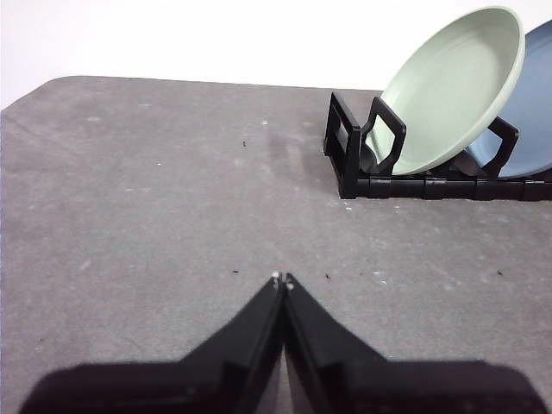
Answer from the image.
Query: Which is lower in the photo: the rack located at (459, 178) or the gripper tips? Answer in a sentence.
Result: The gripper tips are lower in the photo.
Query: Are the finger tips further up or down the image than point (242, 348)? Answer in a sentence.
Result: The finger tips are further up in the image.
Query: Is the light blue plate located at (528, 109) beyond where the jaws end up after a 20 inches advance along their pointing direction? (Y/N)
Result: N.
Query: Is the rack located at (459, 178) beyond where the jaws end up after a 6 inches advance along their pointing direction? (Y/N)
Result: Y.
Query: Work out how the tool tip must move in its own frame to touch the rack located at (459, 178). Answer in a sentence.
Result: In the tool frame, the offset from the fingertips to the rack located at (459, 178) is 7.5 inches to the right, 1.9 inches down and 11.5 inches forward.
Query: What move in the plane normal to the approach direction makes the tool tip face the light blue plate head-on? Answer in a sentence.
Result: For a straight-on approach to the light blue plate, shift the end effector 11.0 inches to the right and 0.8 inches up.
